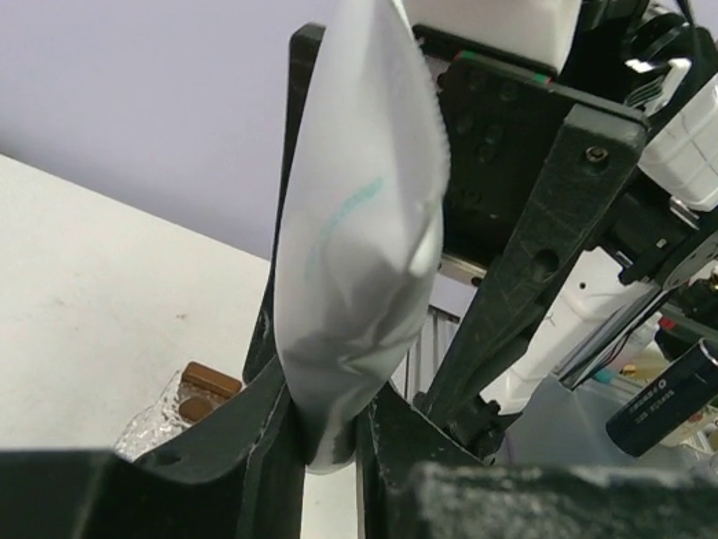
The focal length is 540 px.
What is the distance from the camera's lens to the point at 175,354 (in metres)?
0.64

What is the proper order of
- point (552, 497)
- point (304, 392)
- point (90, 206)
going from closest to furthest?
point (552, 497) → point (304, 392) → point (90, 206)

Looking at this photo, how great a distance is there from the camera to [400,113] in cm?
8.5

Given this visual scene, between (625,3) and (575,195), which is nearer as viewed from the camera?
(575,195)

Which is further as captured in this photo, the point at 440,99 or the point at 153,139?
the point at 153,139

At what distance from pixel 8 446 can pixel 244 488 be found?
0.55m

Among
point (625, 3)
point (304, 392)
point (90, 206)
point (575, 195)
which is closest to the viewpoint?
point (304, 392)

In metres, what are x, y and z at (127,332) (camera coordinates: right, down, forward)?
(-0.277, 0.075, 0.638)

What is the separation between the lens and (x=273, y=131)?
0.77 meters

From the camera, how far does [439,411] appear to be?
173 millimetres

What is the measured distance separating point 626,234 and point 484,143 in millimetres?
327

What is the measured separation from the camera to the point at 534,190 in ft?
0.53

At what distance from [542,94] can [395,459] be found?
12.6 centimetres

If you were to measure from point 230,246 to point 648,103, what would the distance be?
0.68 m

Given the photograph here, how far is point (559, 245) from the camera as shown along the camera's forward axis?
0.16 metres

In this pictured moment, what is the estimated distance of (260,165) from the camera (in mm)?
804

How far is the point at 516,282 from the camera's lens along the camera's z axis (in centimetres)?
16.8

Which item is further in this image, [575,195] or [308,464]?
[575,195]

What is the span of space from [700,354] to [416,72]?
0.82 meters

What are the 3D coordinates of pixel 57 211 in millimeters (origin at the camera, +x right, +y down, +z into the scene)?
(-422, -82, 748)

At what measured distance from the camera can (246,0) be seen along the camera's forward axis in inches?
26.97

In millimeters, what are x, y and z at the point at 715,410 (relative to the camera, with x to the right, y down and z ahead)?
(563, 222, 844)

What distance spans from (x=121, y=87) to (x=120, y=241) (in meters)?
0.22
